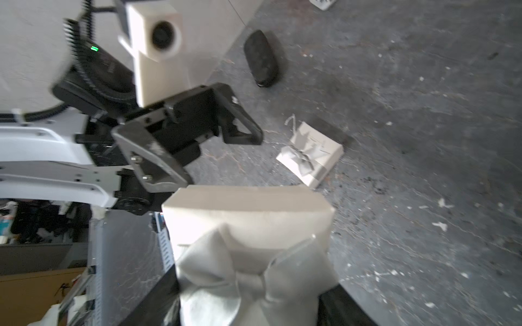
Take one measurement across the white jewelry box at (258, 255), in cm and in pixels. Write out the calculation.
Actual span ≈ 6.8 cm
Edges: (173, 255), (327, 255)
Span in pixels = 327 − 173 = 154 px
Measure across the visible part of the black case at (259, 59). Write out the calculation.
Actual span ≈ 6.5 cm
Edges: (248, 64), (275, 53)
Span in pixels = √((275 − 248)² + (64 − 53)²) = 29 px
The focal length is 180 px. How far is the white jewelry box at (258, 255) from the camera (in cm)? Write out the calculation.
Depth = focal length × actual span ÷ span in pixels = 180 × 6.8 ÷ 154 = 7.9 cm
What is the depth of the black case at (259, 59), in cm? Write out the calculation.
Depth = focal length × actual span ÷ span in pixels = 180 × 6.5 ÷ 29 = 40.3 cm
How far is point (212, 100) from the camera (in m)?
0.210
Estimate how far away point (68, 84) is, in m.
0.174
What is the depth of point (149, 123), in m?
0.175
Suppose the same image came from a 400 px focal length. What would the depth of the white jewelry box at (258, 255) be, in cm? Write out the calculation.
Depth = focal length × actual span ÷ span in pixels = 400 × 6.8 ÷ 154 = 17.7 cm
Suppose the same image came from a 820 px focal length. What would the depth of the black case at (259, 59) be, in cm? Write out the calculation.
Depth = focal length × actual span ÷ span in pixels = 820 × 6.5 ÷ 29 = 183.8 cm
